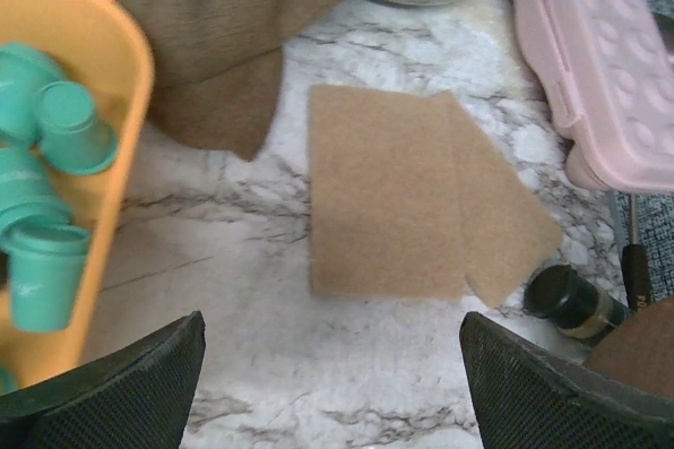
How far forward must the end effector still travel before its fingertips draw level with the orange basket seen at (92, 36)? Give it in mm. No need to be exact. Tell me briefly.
Around 148 mm to go.
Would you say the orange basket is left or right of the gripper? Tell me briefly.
My answer: left.
